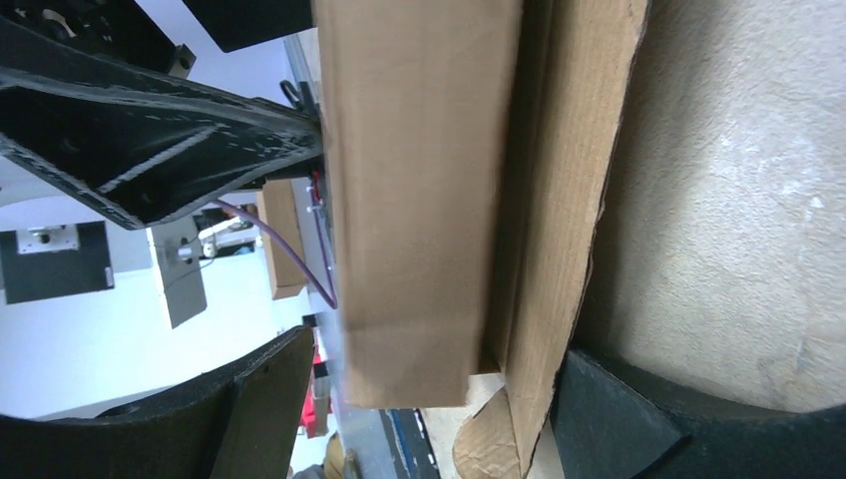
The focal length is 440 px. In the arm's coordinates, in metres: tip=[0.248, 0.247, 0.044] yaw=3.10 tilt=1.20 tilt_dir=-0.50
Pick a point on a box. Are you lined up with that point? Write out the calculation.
Box: pixel (465, 207)
Where the gripper would land if lowered straight down: (425, 322)
Offset right in the image ~ 0.010 m
Offset up in the image ~ 0.043 m
Image right, in the arm's axes = (cos(yaw), sin(yaw)) = (cos(3.10), sin(3.10)) = (-0.999, 0.042)
Image up, in the arm's axes = (-sin(yaw), cos(yaw)) = (-0.042, -0.999)
Move = offset right * image right + offset up * image up = 0.010 * (-0.999, 0.042) + 0.043 * (-0.042, -0.999) = (-0.012, -0.043) m
Goal = tip + move = (0.248, 0.247) + (-0.012, -0.043) = (0.236, 0.204) m
Length of the move = sqrt((-0.012)**2 + (-0.043)**2) = 0.045 m
Lined up (within 0.02 m)? 0.045 >= 0.02, so no
